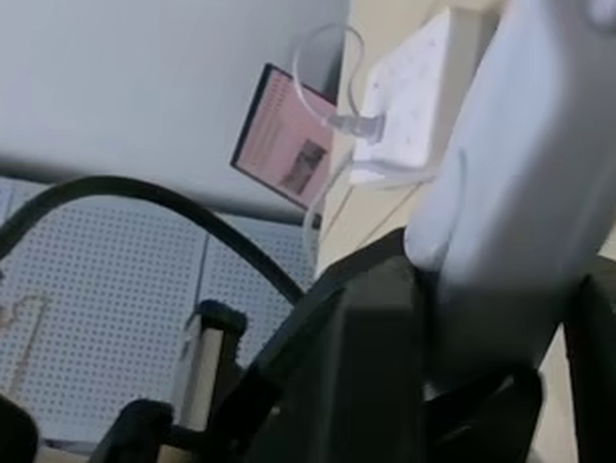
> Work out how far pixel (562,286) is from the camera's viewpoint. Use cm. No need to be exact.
Pixel (562,286) sits about 8 centimetres away.
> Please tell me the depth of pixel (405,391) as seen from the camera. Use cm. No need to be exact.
Pixel (405,391) sits about 7 centimetres away.
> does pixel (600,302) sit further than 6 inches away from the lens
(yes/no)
No
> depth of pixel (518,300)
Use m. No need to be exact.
Depth: 0.08 metres.
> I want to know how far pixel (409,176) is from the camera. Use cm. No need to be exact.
The depth is 46 centimetres.
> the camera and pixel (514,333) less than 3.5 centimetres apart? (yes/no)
No
